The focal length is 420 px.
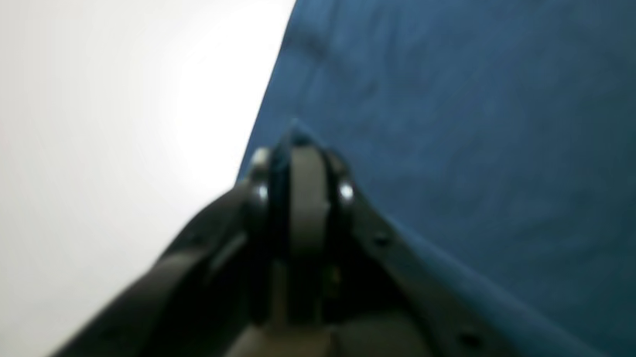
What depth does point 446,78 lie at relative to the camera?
225 mm

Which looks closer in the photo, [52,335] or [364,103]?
[52,335]

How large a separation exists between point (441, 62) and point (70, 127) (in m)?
0.185

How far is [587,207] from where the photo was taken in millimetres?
208

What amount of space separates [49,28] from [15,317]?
0.136 metres

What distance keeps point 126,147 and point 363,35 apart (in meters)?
0.130

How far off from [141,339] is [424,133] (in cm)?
17.9

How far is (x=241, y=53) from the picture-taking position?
209mm

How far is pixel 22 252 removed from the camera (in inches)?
6.44

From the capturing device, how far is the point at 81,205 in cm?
17.4

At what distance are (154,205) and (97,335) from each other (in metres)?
0.126

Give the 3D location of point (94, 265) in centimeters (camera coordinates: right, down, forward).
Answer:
(-9.3, 3.6, 16.6)

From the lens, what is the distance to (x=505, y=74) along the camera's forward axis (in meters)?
0.230

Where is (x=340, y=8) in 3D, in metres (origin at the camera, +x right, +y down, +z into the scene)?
(0.011, -0.088, 0.225)

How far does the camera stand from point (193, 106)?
19.7 centimetres

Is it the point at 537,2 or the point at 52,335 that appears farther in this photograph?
the point at 537,2

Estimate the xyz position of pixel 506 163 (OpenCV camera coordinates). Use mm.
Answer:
(91, -7, 212)

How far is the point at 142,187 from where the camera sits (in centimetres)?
18.0

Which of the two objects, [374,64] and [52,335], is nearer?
[52,335]

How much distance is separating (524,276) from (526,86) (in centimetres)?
9.9

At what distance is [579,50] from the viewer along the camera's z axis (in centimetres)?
23.9
